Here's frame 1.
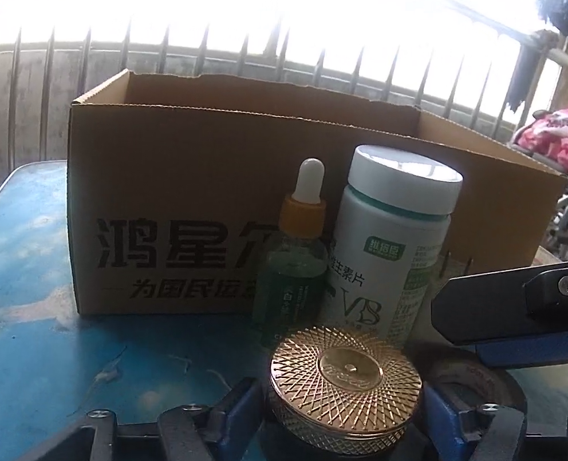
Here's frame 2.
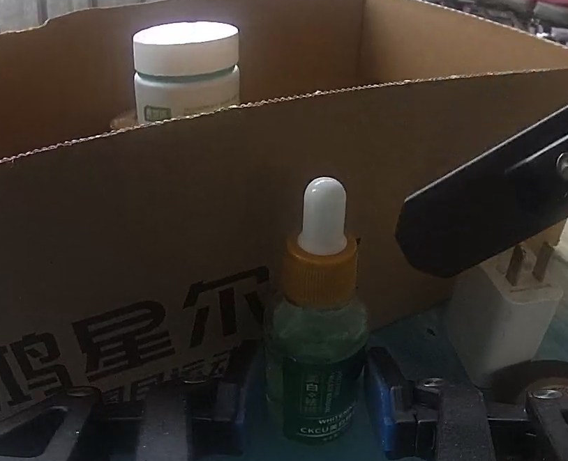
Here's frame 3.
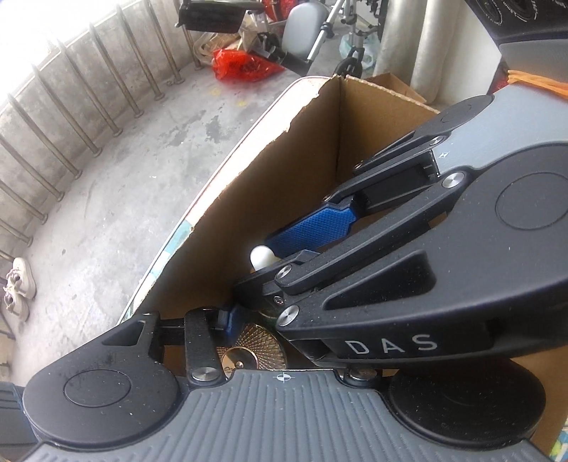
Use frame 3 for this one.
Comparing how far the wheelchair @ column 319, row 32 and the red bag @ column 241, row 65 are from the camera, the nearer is the wheelchair.
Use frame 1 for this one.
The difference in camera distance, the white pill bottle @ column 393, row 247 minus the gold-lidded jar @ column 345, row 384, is 2.0 inches.
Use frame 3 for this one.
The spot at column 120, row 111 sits 40.6 inches from the camera.
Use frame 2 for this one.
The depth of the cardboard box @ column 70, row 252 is 4.7 inches.
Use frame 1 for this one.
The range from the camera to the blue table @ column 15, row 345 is 7.2 inches.
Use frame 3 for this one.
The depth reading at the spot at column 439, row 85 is 31.4 inches.
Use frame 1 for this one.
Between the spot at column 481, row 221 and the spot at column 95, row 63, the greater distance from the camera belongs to the spot at column 95, row 63.
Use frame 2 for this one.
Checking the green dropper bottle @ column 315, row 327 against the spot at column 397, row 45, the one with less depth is the green dropper bottle @ column 315, row 327.
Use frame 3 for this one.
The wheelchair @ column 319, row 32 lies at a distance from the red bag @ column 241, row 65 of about 19.0 inches.
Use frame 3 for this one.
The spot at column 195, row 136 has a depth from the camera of 37.9 inches.
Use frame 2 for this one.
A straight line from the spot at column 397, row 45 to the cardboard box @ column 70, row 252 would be 11.5 inches long.
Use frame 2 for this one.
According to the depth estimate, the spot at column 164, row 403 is 3.8 inches from the camera.
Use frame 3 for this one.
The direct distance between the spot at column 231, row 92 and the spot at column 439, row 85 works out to 36.0 inches.
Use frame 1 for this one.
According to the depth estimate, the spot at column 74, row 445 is 3.1 inches from the camera.
